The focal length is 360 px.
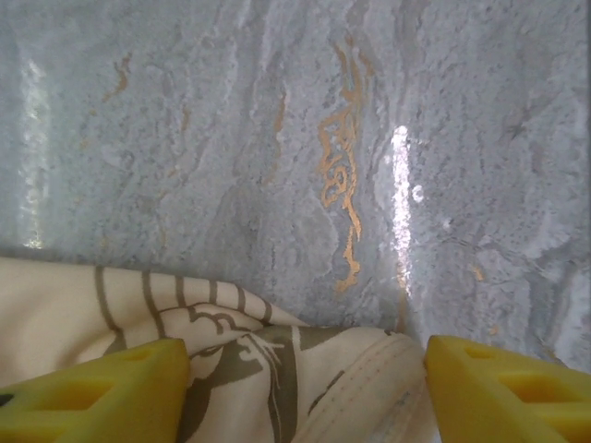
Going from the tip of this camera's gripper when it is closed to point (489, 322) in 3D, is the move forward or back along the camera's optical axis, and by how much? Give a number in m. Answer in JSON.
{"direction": "forward", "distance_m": 0.021}

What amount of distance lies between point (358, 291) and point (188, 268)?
0.167 feet

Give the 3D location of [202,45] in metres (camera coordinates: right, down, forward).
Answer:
(-0.029, -0.052, 0.106)

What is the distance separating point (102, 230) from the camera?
103 millimetres

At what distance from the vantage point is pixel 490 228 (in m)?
0.114

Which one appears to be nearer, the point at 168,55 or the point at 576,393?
the point at 576,393

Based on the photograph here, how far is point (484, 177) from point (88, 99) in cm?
12.1

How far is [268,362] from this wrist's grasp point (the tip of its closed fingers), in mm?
11

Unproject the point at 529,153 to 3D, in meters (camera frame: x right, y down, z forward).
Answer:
(0.074, -0.022, 0.116)

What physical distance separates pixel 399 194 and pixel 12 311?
0.357 ft

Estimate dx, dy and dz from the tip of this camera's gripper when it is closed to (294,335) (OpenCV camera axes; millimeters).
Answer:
(-3, -3, 9)

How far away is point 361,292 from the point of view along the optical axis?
0.360 feet

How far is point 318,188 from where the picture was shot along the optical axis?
109mm

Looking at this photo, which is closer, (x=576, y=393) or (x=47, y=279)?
(x=576, y=393)

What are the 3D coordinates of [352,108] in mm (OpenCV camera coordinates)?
(16, -35, 110)

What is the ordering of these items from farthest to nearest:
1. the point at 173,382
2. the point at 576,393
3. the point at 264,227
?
the point at 264,227 > the point at 173,382 > the point at 576,393

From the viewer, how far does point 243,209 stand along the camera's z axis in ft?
0.350

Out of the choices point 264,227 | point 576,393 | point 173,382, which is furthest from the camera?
point 264,227

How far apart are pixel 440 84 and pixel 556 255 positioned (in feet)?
0.219

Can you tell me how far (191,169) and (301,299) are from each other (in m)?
0.050

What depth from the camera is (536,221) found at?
11.6 cm

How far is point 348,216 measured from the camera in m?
0.110

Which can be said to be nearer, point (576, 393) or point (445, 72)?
point (576, 393)

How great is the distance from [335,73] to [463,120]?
4.3 centimetres

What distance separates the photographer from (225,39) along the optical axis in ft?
0.350

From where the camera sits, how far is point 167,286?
0.321 feet

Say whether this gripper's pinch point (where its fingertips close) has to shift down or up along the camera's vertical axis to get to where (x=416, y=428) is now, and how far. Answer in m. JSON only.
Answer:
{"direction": "down", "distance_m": 0.024}
